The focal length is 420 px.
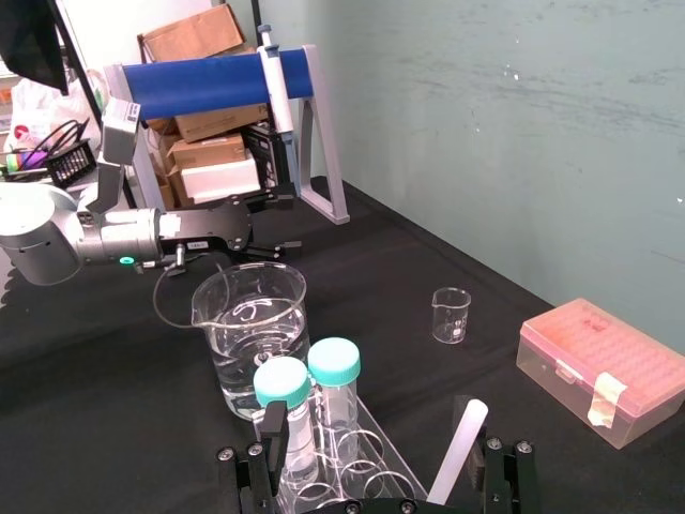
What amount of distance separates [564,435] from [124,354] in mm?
453

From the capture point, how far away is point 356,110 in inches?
52.12

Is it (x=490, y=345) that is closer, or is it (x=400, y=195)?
(x=490, y=345)

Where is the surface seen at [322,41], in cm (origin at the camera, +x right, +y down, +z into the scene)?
(-7.9, -73.5, 138.3)

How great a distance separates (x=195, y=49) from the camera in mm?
1673

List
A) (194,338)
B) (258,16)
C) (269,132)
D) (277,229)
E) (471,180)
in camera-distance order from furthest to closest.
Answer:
(269,132) > (258,16) > (471,180) > (277,229) > (194,338)

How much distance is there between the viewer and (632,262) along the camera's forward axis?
0.689 meters

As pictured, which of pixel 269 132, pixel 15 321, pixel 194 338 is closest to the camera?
pixel 194 338

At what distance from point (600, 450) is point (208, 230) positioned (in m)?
0.419

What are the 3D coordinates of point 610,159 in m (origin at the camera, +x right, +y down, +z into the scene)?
(0.422, -0.168, 0.668)

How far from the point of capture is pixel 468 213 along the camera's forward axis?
1.011 meters

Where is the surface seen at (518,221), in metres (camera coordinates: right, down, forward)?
(0.358, -0.089, 0.877)

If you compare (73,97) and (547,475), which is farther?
(73,97)

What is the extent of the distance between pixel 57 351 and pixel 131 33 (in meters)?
2.054

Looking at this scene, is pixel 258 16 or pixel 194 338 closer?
pixel 194 338

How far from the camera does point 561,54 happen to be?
68.8 cm

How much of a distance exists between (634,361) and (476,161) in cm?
66.0

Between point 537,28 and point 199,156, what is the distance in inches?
58.17

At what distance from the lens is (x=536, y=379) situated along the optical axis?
40.3cm

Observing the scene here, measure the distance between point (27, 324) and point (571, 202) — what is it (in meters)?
0.863

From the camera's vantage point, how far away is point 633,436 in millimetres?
338

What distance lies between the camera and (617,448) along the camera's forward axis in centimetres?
34.2

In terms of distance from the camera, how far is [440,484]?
217 millimetres
